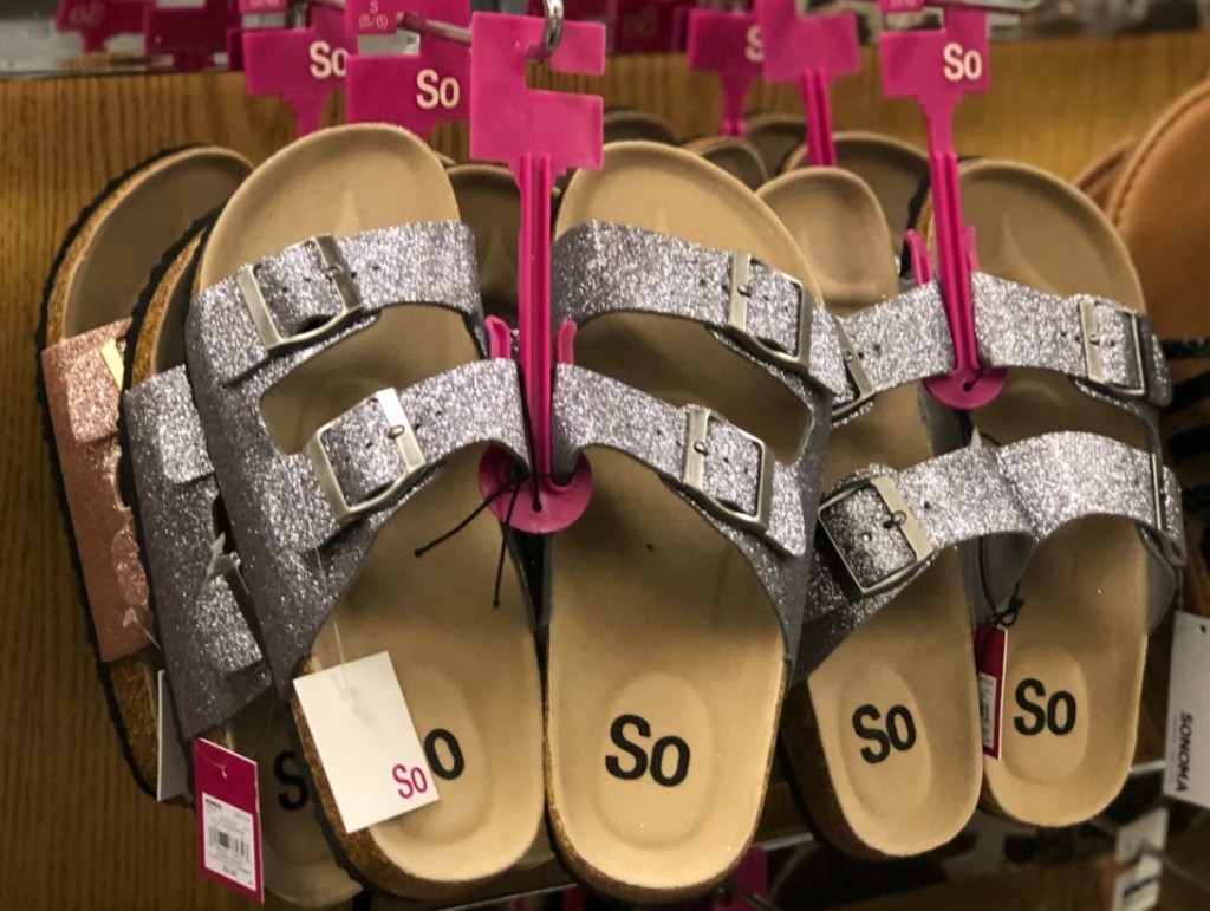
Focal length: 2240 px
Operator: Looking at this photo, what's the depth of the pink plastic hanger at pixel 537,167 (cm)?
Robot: Roughly 73.5 cm.
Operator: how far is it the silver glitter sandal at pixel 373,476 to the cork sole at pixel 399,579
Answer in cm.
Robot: Roughly 7.0 cm.
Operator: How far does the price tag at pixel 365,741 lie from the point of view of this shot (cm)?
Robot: Roughly 70.8 cm.
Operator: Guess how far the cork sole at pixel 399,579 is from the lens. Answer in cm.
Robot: Roughly 76.1 cm.
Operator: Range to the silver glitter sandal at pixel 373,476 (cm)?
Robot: Roughly 70.2 cm.
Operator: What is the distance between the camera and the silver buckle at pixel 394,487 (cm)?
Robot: Roughly 70.1 cm.
